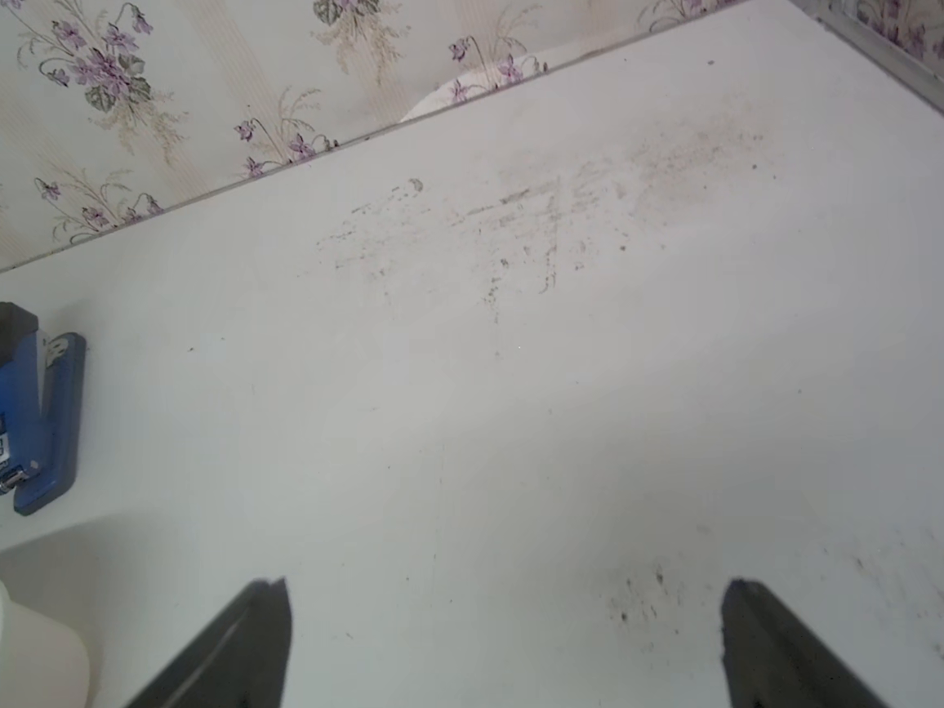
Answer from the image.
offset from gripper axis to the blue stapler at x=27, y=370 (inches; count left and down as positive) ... [13, 5]
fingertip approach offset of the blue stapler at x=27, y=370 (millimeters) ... 259
